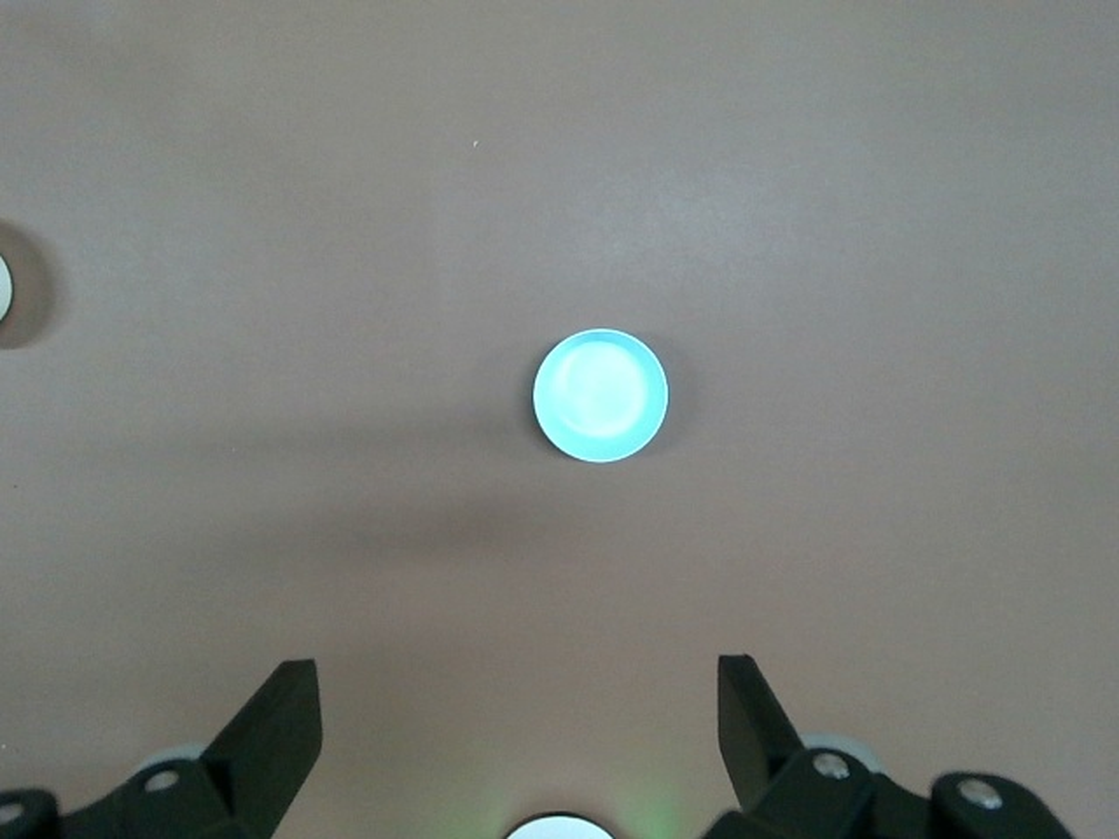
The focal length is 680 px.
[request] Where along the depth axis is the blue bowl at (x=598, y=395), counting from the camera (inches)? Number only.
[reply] 24.9
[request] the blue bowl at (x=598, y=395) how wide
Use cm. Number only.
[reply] 12.4
